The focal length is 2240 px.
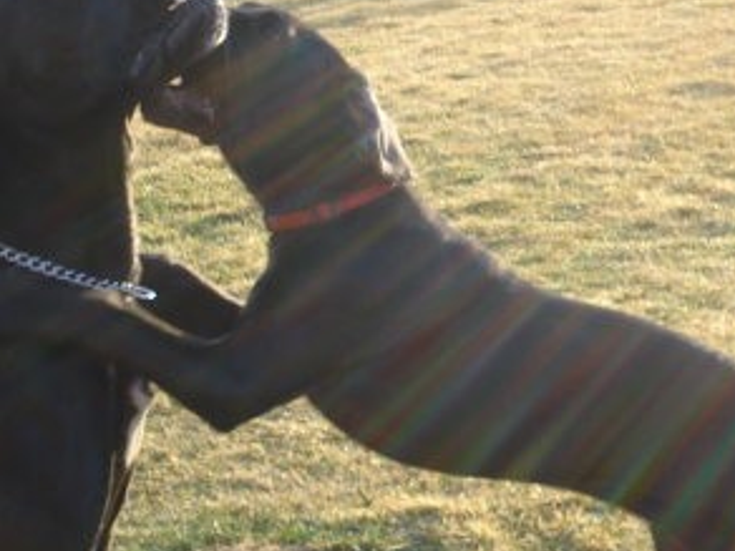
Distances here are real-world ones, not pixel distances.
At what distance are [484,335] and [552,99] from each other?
5.37 m

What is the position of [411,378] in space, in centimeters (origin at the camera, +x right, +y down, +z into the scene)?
(7, 17, 369)

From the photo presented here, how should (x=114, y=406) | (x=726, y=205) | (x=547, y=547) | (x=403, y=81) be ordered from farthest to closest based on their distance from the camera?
(x=403, y=81)
(x=726, y=205)
(x=547, y=547)
(x=114, y=406)

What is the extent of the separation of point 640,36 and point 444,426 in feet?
22.3

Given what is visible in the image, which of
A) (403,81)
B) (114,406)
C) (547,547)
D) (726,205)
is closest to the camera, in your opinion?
(114,406)

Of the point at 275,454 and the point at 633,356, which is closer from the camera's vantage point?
the point at 633,356

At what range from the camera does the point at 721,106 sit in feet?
28.5

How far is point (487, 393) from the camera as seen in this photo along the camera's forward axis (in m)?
3.64

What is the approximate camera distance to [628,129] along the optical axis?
833cm

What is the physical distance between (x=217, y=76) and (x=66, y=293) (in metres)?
0.66

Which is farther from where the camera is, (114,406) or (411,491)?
(411,491)

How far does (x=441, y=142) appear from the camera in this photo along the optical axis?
8240 mm

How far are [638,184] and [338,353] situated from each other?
3984 mm

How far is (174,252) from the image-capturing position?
6896mm

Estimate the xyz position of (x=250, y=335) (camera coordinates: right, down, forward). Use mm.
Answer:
(-190, 98, 3645)

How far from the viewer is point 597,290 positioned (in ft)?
20.9

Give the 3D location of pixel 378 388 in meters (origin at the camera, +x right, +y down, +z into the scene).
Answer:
(0.02, 0.19, 3.71)

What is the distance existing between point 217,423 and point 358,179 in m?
0.52

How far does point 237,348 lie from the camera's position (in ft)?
11.8

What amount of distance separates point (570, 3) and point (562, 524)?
689 cm

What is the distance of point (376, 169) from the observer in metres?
3.81

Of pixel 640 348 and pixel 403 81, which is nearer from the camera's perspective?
pixel 640 348

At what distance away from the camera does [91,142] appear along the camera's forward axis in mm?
3501
